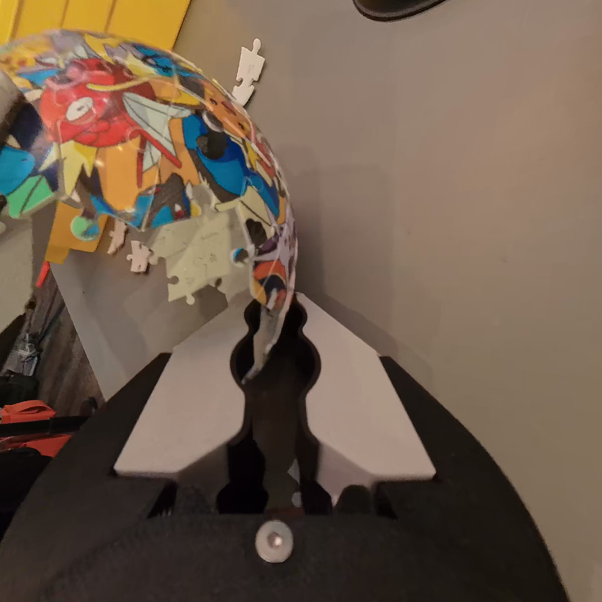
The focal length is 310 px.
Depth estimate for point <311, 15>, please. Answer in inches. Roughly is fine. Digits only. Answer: 7
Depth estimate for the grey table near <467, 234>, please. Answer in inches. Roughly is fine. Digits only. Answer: 5
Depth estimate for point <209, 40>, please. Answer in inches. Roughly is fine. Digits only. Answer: 10
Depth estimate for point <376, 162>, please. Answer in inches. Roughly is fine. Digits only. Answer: 6
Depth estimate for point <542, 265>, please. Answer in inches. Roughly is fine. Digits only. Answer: 4
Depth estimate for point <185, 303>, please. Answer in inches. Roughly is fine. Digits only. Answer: 8
